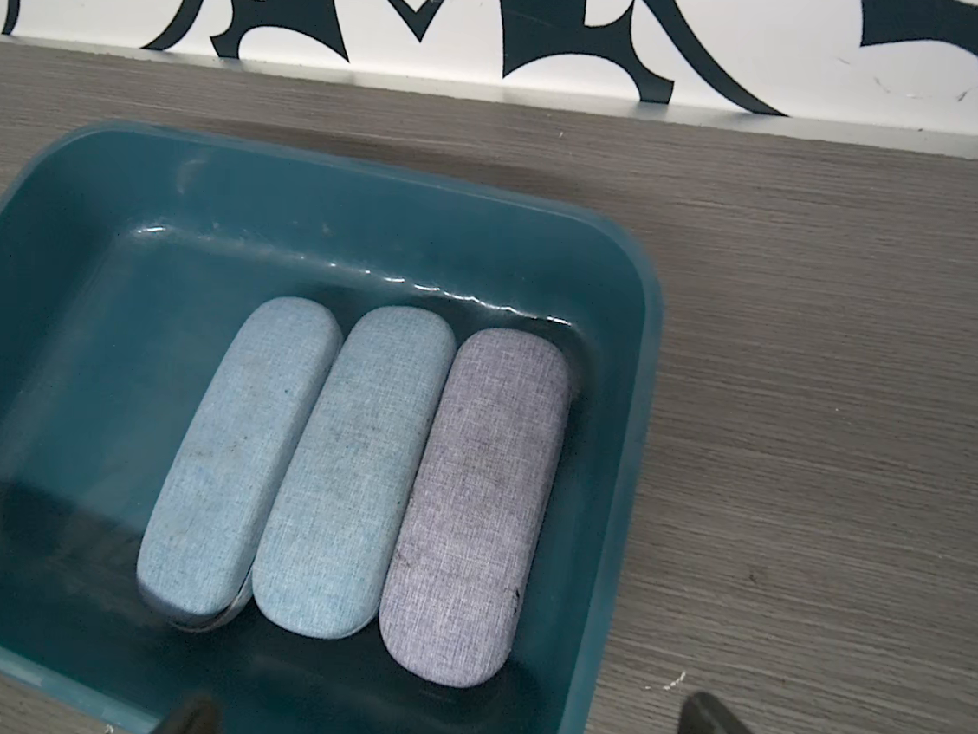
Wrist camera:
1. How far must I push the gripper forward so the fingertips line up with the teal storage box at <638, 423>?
14 cm
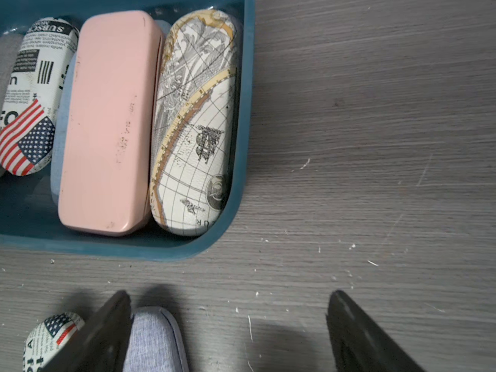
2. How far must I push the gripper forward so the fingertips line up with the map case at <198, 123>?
10 cm
